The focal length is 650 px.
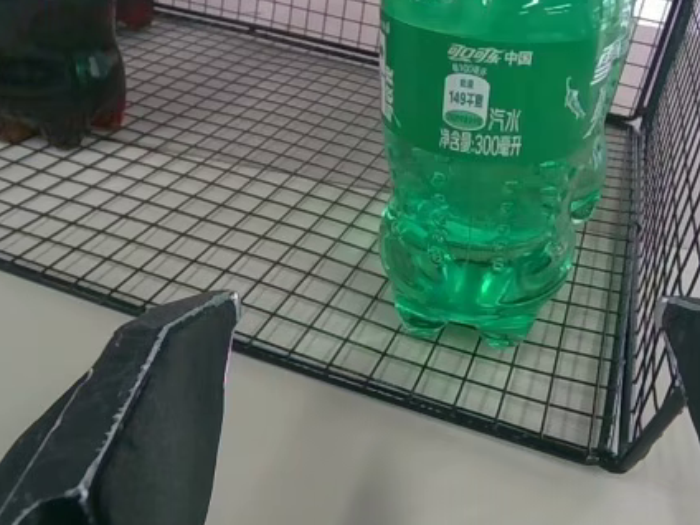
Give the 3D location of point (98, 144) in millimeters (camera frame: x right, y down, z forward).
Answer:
(-114, -54, 303)

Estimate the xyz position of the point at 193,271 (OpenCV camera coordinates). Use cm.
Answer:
(-5.4, 0.3, 23.3)

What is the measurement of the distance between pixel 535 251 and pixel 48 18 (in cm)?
21.3

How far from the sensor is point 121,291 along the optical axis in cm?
21.9

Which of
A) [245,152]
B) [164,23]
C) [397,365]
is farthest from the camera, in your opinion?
[164,23]

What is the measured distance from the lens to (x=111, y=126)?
30.8 centimetres

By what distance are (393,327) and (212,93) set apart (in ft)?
0.672

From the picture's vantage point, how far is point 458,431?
0.600ft

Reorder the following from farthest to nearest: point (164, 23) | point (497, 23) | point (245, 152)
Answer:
point (164, 23)
point (245, 152)
point (497, 23)

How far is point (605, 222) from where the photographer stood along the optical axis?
0.279 m

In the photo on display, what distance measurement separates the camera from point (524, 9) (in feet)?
0.475

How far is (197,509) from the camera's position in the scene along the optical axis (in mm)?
83

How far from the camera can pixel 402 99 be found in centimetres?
16.8

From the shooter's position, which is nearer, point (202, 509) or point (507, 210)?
point (202, 509)

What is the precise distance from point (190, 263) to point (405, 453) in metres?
0.106

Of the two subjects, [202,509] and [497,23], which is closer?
[202,509]

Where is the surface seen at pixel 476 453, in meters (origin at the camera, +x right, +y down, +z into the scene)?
(0.034, 0.052, 0.177)

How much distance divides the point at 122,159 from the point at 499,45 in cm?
20.0

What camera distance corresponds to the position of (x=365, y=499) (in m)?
0.167

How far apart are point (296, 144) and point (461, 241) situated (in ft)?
0.509

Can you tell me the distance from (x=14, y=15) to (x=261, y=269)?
14.3 cm

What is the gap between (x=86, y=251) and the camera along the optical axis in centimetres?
23.7

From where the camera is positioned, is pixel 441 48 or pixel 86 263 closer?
pixel 441 48
